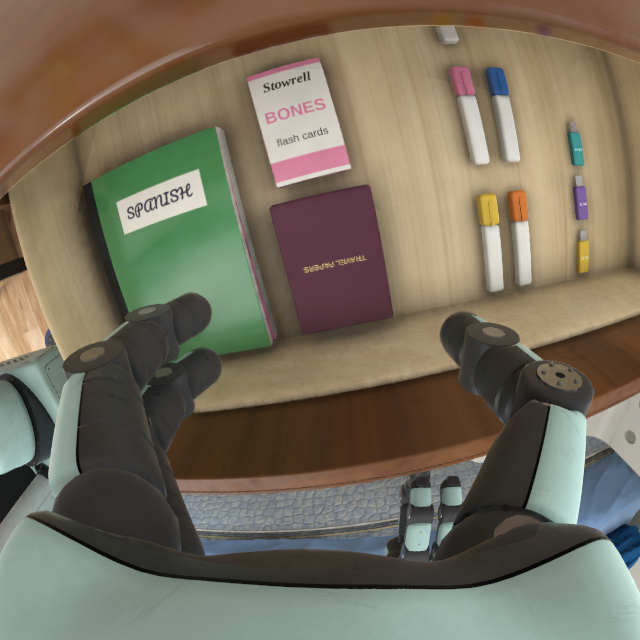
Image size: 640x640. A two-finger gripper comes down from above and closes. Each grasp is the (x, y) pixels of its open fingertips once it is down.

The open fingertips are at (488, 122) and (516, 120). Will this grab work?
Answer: Yes

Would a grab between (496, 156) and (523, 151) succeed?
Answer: No

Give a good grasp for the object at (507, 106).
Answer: [[486, 114], [515, 115]]

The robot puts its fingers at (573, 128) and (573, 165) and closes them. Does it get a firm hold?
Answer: No

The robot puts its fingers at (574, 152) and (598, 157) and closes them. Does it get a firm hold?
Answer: No

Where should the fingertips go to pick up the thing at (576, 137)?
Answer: [[562, 143], [583, 144]]

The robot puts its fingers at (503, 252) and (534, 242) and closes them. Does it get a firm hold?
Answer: Yes

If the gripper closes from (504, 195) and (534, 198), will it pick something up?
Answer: No

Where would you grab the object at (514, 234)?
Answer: [[504, 240], [532, 235]]

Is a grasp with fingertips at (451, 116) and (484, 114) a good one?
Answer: Yes

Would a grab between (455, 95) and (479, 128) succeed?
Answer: No

